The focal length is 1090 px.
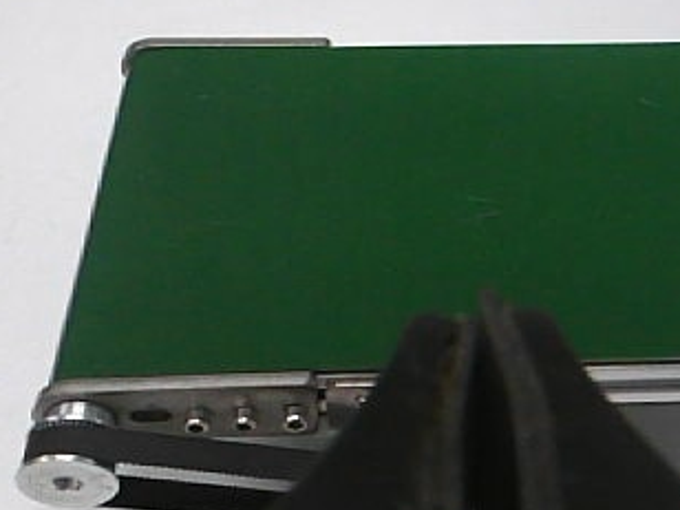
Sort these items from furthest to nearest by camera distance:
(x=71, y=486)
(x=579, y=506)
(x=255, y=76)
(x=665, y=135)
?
(x=255, y=76) > (x=665, y=135) > (x=71, y=486) > (x=579, y=506)

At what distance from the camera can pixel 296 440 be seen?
341mm

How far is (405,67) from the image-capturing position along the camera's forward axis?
16.55 inches

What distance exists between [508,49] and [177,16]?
0.199m

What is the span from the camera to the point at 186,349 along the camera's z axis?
1.118 ft

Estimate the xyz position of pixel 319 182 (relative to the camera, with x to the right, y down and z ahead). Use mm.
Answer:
(-7, -26, 384)

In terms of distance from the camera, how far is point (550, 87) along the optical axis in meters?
0.410

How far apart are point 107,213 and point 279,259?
0.204ft

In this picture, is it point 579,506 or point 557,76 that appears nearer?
point 579,506

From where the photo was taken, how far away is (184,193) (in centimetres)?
38.3

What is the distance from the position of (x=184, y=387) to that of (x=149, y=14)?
0.277 meters

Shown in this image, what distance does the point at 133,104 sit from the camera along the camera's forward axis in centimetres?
41.1

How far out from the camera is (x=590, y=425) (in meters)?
0.086

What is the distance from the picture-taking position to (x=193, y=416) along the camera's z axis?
0.337 meters

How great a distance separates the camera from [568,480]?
0.256ft

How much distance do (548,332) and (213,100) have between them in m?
0.322

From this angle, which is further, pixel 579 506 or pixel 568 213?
pixel 568 213

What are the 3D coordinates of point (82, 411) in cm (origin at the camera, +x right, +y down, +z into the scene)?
(-7.2, 4.4, 32.9)

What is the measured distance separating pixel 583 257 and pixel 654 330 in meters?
0.035

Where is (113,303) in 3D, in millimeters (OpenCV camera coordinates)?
(-69, 14, 354)

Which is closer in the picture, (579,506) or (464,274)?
(579,506)

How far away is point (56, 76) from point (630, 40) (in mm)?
279

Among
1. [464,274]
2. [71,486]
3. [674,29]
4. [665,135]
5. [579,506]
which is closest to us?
[579,506]
